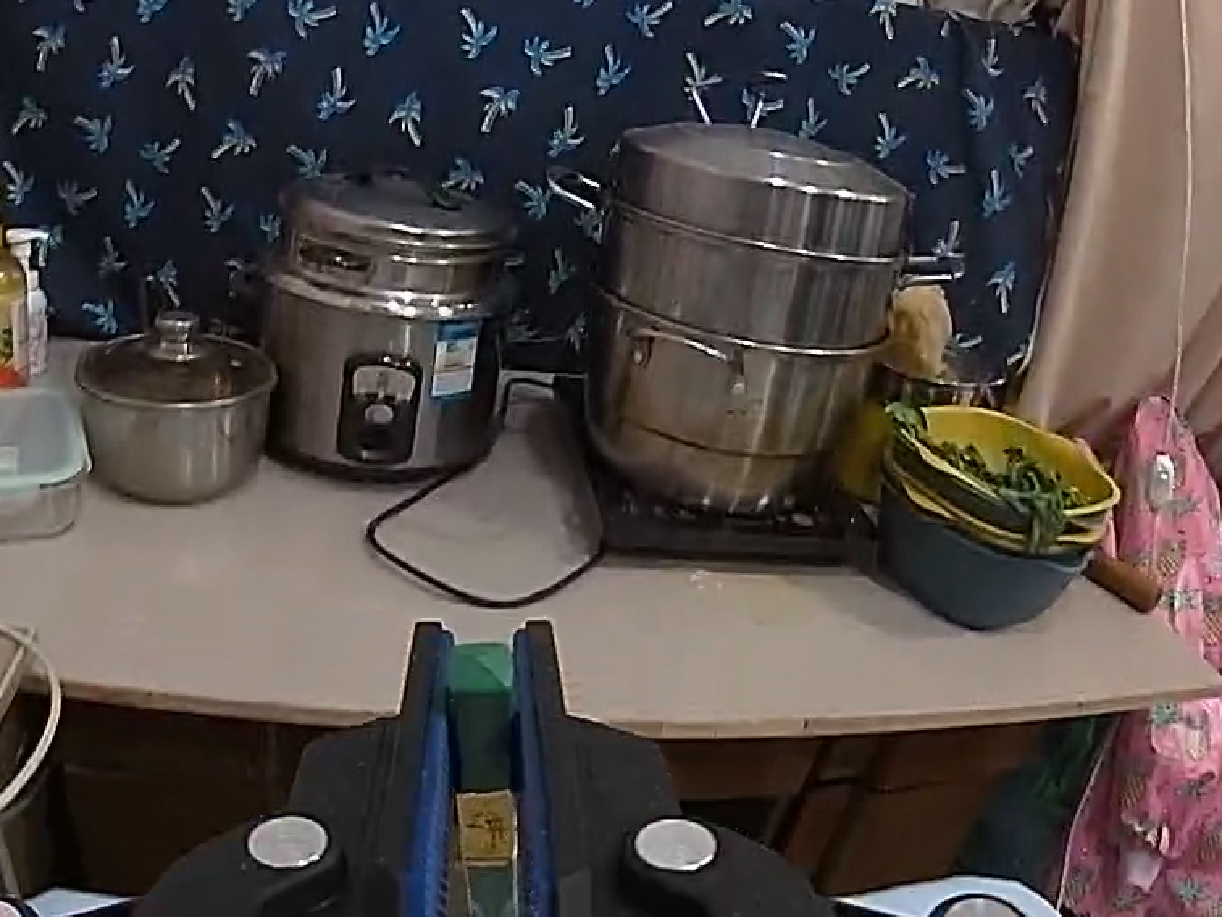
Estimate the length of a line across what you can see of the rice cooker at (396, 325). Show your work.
Real size ~ 22.7 cm
Opposite edges: (263, 313), (503, 336)
Size in the image = sqrt((503 - 263)**2 + (336 - 313)**2) = 241 px
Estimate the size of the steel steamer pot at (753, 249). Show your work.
Real size ~ 34.3 cm
Opposite edges: (702, 508), (738, 126)
Size in the image = sqrt((738 - 702)**2 + (508 - 126)**2) = 384 px
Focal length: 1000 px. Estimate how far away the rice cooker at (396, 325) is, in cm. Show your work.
Depth = focal length * real size / size in the image = 1000 * 22.7 / 241 = 94.2 cm
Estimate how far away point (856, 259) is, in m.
0.801
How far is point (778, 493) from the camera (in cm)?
89.8
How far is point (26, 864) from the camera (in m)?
0.795
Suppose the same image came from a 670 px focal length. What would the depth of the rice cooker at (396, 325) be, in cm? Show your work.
Depth = focal length * real size / size in the image = 670 * 22.7 / 241 = 63.1 cm
